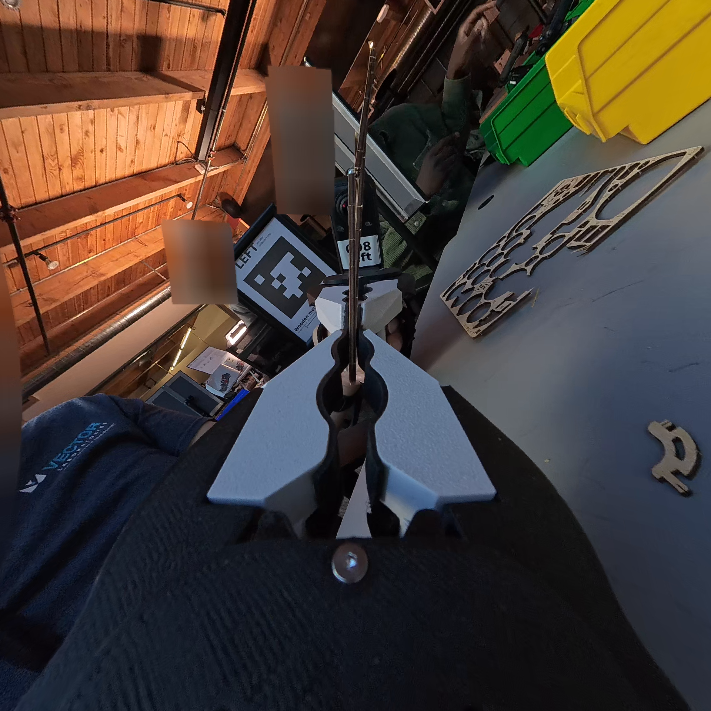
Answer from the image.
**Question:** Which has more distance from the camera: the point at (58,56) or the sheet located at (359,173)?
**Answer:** The point at (58,56).

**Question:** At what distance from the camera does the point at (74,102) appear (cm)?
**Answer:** About 235.9 centimetres.

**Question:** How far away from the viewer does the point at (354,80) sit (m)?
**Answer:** About 4.921 metres.

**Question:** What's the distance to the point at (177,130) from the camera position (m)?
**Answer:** About 3.883 metres.

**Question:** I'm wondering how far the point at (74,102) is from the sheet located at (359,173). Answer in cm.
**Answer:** About 367.6 centimetres.

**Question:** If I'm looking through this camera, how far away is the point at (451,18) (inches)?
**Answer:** About 186.9 inches.

